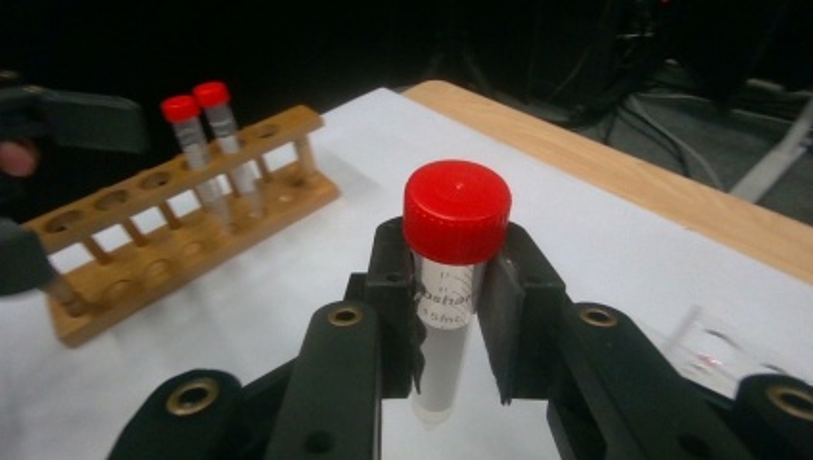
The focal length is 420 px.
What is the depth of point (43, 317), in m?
0.323
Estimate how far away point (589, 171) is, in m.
0.437
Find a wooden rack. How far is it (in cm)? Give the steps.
Pixel: (137, 273)
Edge pixels: (161, 165), (207, 269)
Apparent size = √((207 - 161)² + (269 - 165)²) = 114 px
Real size ≈ 8.9 cm
Distance from the camera = focal length × real size / apparent size = 420 × 8.9 / 114 = 32.8 cm
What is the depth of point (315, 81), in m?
1.256
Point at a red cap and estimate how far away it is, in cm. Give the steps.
Pixel: (455, 194)
Edge pixels: (405, 212), (509, 212)
Apparent size = 509 - 405 = 104 px
Real size ≈ 1.7 cm
Distance from the camera = focal length × real size / apparent size = 420 × 1.7 / 104 = 6.9 cm
